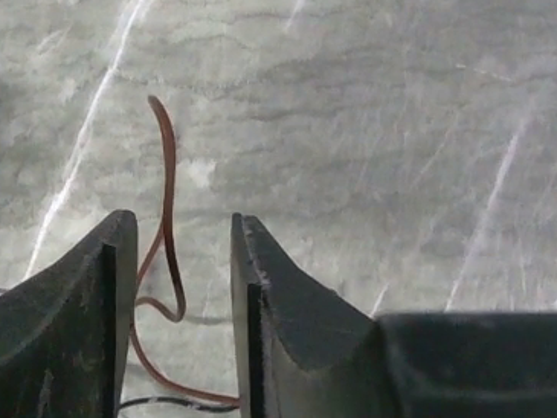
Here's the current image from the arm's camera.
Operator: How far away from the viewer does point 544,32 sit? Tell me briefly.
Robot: Close to 18.1 cm.
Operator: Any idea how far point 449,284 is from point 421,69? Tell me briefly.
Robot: Somewhere around 6.0 cm.
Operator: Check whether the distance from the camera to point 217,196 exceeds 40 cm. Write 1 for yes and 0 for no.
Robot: 0
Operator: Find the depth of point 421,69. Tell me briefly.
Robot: Depth: 18.3 cm.
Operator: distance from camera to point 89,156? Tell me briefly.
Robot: That's 18.7 cm.
